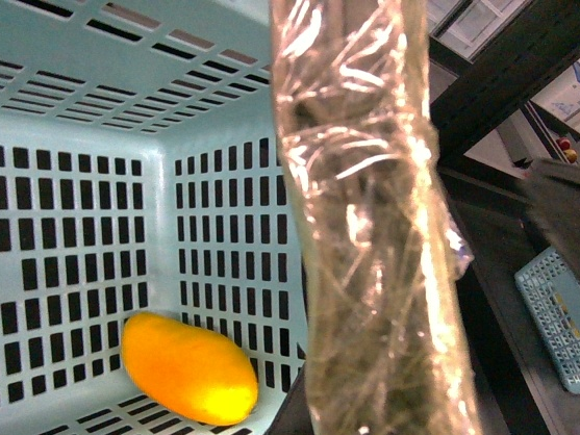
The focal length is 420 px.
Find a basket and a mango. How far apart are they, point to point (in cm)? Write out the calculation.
Basket: pixel (69, 208), depth ≈ 28.5 cm
Mango: pixel (188, 369), depth ≈ 26.3 cm
Difference in the image plane ≈ 13.8 cm
Depth difference = 28.5 - 26.3 = 2.2 cm
Straight-line distance = √(difference in the image plane² + depth difference²) = √(13.8² + 2.2²) = 14.0 cm
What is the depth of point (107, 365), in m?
0.302
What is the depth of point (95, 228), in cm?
29.9
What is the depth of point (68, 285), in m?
0.286
